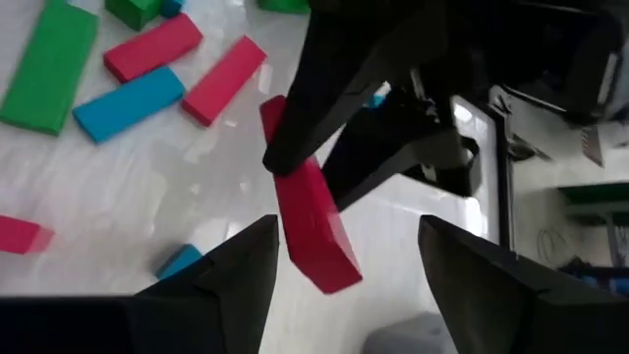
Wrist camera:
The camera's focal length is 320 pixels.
**How far is the blue block near 121,108 from where the picture was taken?
(A) 0.143m (B) 0.335m (C) 0.219m**
C

**After going 0.4m forward, am I still short of the small red block near 142,54?
(A) No (B) Yes**
A

**What depth does the camera see the green block near 42,89 at?
(A) 0.200m (B) 0.379m**
A

**wrist view, how much up or down to line the jaws with the small red block near 142,54?
(A) up 0.059m (B) down 0.059m**
A

**To grab the small red block near 142,54, do I steer left or right?
(A) left (B) right**
A

**Side offset from my fingertips to the blue block near 121,108?
(A) left 0.145m (B) right 0.145m**
A

